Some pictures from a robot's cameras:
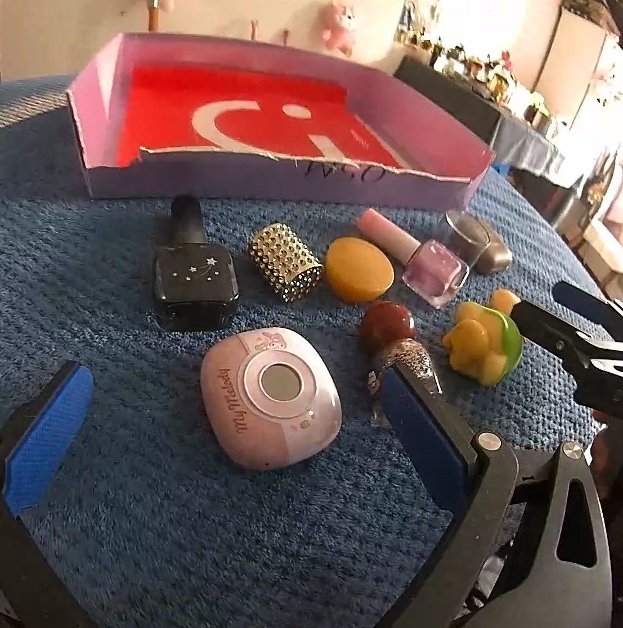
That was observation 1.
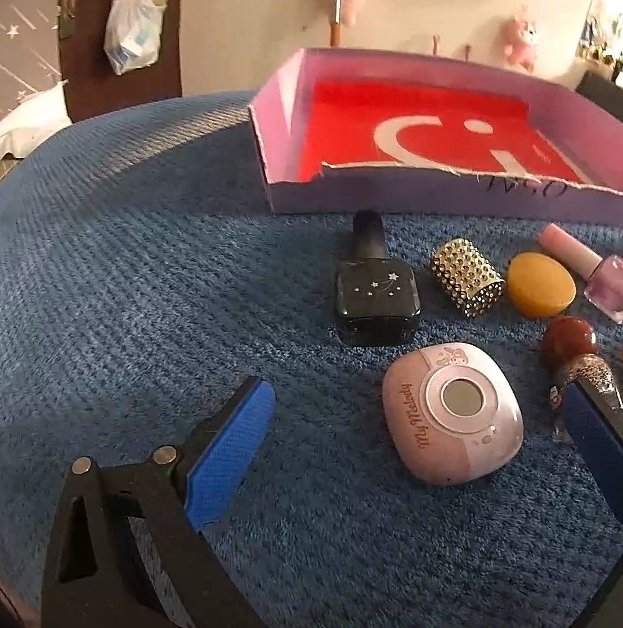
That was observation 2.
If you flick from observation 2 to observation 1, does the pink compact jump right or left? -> left
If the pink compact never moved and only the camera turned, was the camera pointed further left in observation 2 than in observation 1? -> yes
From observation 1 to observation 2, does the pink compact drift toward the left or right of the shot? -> right
